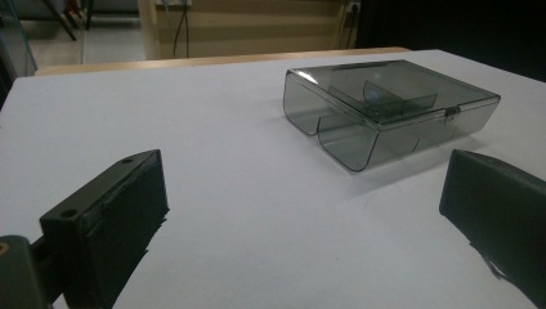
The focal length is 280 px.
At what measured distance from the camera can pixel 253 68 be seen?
1.395ft

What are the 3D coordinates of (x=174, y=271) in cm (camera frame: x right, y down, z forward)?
(-5.2, 6.1, 14.6)

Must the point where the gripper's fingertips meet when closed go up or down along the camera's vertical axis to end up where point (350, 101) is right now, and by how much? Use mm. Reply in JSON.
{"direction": "up", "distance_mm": 47}

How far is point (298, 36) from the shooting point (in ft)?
5.887

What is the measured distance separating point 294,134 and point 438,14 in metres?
1.164

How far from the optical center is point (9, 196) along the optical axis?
0.578 feet

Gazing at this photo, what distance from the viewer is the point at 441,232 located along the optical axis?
188 mm

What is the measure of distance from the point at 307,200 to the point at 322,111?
0.090m

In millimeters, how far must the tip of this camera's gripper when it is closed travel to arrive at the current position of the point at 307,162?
128

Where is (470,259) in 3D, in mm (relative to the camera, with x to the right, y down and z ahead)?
(123, 65, 172)

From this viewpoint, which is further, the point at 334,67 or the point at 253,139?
the point at 334,67

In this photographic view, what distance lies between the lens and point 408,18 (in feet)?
4.035

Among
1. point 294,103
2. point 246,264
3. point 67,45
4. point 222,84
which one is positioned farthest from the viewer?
point 67,45

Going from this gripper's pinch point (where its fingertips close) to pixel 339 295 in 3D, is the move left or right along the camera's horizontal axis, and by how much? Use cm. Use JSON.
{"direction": "right", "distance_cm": 2.5}

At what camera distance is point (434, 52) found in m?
0.638

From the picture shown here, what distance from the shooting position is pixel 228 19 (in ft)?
4.960

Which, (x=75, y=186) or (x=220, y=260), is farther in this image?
(x=75, y=186)

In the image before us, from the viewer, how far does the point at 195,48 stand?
150.3 cm

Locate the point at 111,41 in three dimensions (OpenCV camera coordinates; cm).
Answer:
(-161.3, -112.7, 277.0)

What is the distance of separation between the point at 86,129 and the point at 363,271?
0.251 metres

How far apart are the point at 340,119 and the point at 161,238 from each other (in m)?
0.162

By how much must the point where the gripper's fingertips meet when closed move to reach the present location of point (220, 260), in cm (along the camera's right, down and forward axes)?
(-3.9, 5.7, 4.2)

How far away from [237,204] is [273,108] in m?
0.155

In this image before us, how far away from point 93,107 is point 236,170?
17.5cm

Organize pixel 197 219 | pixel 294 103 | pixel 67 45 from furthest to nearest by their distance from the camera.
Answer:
pixel 67 45 → pixel 294 103 → pixel 197 219

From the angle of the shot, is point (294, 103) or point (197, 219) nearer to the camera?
point (197, 219)

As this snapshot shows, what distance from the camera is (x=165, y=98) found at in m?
0.313
